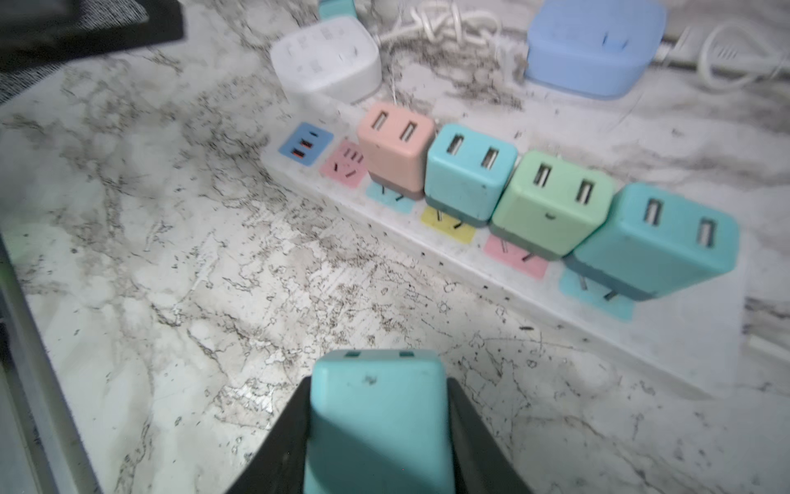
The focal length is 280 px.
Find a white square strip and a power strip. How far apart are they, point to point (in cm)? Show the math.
White square strip: pixel (327, 56), depth ≈ 27.7 cm
Power strip: pixel (470, 274), depth ≈ 16.7 cm
Difference across the image ≈ 22.0 cm
Depth difference = 27.7 - 16.7 = 11.0 cm
Total distance = √(difference across the image² + depth difference²) = √(22.0² + 11.0²) = 24.6 cm
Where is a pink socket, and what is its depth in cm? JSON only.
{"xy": [344, 165], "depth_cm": 21.3}
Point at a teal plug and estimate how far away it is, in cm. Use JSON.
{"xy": [375, 427], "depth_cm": 7.4}
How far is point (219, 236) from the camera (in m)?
0.24
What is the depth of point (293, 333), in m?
0.19
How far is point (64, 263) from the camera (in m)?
0.24
